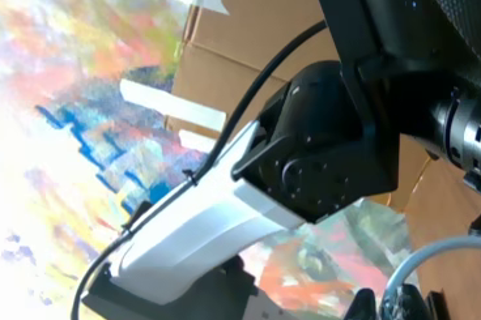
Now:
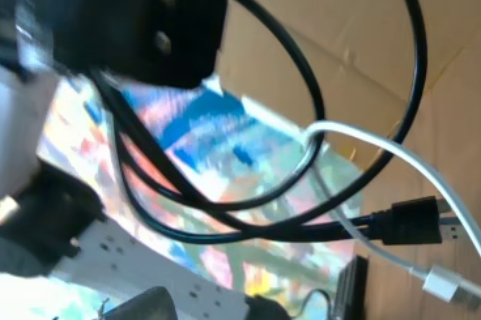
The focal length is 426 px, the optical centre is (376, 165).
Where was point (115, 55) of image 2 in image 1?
moved
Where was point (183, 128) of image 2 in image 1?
hidden
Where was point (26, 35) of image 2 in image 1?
moved
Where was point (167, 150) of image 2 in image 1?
hidden
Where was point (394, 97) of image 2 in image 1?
hidden
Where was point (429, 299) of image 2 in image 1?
out of view
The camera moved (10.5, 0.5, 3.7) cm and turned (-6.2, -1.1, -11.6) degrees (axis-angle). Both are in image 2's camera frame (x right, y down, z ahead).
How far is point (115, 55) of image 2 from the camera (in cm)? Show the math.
Same point in image 1: it moved, so can't triangulate
Estimated depth ≈ 17.5 cm
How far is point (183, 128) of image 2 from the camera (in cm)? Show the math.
Same point in image 1: hidden, so can't triangulate
Estimated depth ≈ 104.8 cm
